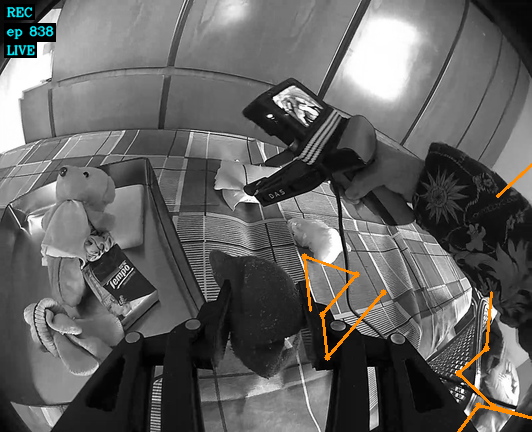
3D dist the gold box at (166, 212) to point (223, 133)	13.0 inches
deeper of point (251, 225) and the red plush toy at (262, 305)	Point (251, 225)
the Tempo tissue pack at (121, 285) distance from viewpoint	5.8 inches
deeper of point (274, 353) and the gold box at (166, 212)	The gold box at (166, 212)
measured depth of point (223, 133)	17.6 inches
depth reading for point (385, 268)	13.3 inches
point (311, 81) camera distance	15.8 inches
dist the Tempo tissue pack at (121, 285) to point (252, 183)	7.9 inches
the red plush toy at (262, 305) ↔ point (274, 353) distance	1.0 inches
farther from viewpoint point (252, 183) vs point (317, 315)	Point (252, 183)
